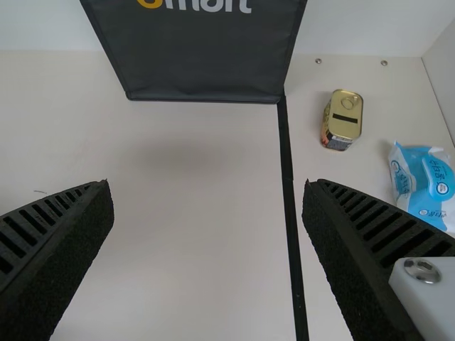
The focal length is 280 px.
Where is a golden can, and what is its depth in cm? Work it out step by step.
Location: (342, 122)
Edges: (338, 150), (346, 91)
Apparent size = √((346 − 338)² + (150 − 91)²) = 60 px
Actual size ≈ 10.7 cm
Distance from the camera = focal length × actual size ÷ apparent size = 280 × 10.7 ÷ 60 = 49.9 cm
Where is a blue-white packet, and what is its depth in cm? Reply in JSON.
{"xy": [421, 170], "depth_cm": 42.2}
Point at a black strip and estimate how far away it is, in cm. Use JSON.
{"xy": [285, 141], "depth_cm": 50.4}
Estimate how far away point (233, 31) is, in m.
0.399
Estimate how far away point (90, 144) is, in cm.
49.4
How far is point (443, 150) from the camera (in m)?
0.471
